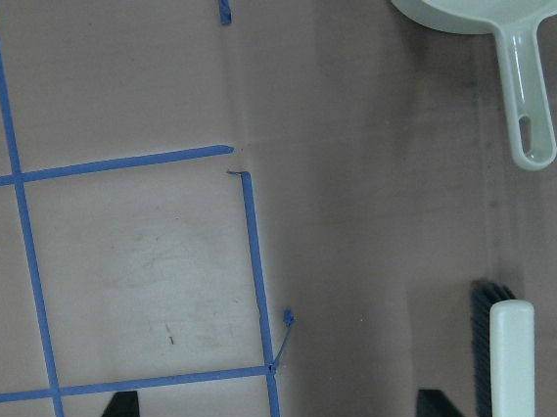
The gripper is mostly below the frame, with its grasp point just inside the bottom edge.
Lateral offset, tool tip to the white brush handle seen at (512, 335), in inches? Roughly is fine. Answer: Approximately 9 in to the right.
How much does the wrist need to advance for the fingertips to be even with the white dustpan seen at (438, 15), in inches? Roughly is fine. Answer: Roughly 12 in ahead of the tips.
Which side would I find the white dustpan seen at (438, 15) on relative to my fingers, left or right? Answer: Confirmed: right.
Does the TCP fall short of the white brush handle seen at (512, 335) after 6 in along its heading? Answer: yep
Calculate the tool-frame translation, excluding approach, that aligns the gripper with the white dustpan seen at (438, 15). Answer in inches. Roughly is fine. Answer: Move the gripper 6 in to the right and 9 in up.
